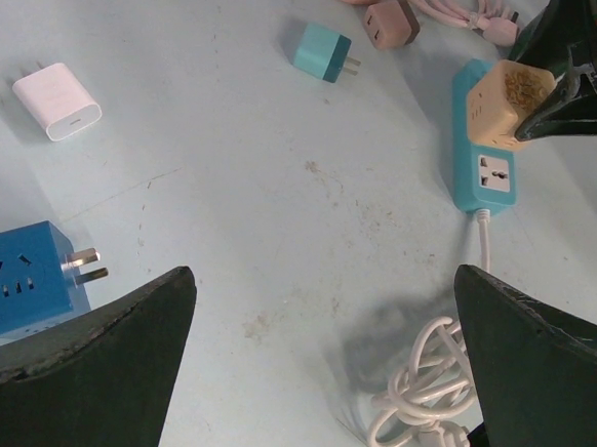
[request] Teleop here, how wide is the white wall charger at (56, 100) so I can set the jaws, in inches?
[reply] approx. 1.6 inches
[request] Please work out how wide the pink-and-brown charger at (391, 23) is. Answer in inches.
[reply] approx. 2.0 inches
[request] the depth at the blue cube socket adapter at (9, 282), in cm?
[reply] approx. 25.5 centimetres
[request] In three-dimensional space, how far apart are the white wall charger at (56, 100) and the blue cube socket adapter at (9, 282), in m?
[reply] approx. 0.144 metres
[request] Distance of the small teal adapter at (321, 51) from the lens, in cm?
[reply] approx. 40.5 centimetres
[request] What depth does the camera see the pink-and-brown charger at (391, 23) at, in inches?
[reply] approx. 17.4 inches
